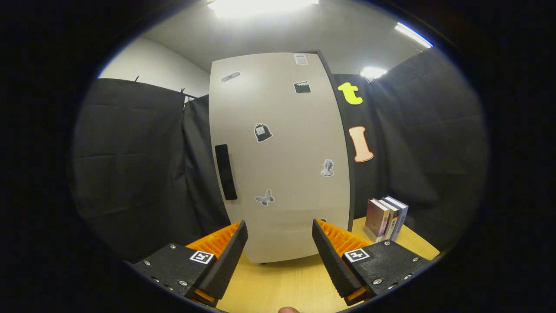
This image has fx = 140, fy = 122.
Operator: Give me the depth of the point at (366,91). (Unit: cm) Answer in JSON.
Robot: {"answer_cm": 92.2}
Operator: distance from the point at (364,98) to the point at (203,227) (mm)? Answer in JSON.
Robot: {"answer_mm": 1743}
